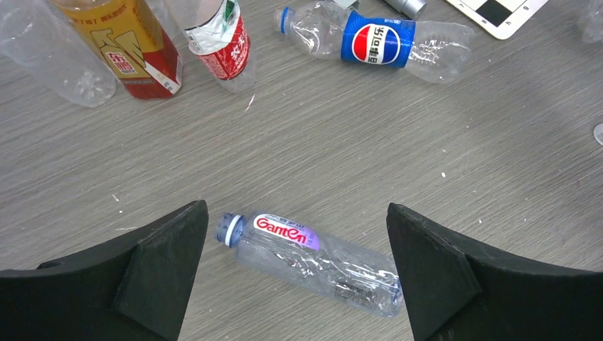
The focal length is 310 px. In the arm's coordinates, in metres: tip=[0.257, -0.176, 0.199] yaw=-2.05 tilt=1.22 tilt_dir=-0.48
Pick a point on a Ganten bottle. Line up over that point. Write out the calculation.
Ganten bottle: pixel (313, 259)
Going straight down, the gripper lands at: (297, 242)
Offset right in the image ≈ 0.015 m
Offset up in the image ≈ -0.015 m
Image right, in the arm's axes = (cos(yaw), sin(yaw)) = (cos(-2.05), sin(-2.05)) = (-0.461, -0.887)
Image up, in the arm's axes = (-sin(yaw), cos(yaw)) = (0.887, -0.461)
Move = offset right · image right + offset up · image up = 0.015 · (-0.461, -0.887) + (-0.015) · (0.887, -0.461) = (-0.020, -0.006) m
New position = tip + move = (0.257, -0.176) + (-0.020, -0.006) = (0.237, -0.182) m
Length of the move = √((-0.020)² + (-0.006)²) = 0.021 m
Lined up already (within 0.02 m)? 0.021 ≥ 0.02, so no
